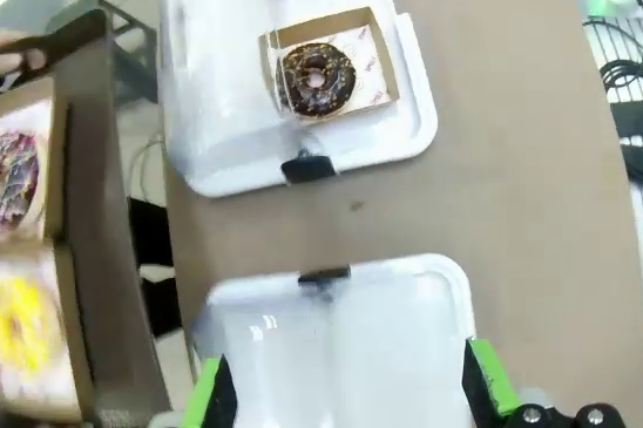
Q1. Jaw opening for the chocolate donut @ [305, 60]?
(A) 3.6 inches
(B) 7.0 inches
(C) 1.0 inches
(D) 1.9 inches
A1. (A)

